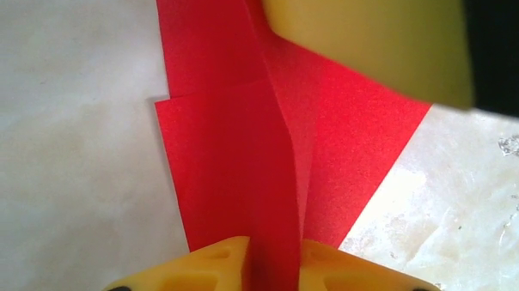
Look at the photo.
Operator: how much the gripper must go left-right, up-down and front-back for touching the red paper @ (268, 171)?
1. left 0.1 centimeters, then up 2.2 centimeters, then forward 0.8 centimeters
2. left 0.1 centimeters, then down 2.2 centimeters, then forward 0.8 centimeters
Robot: 1.
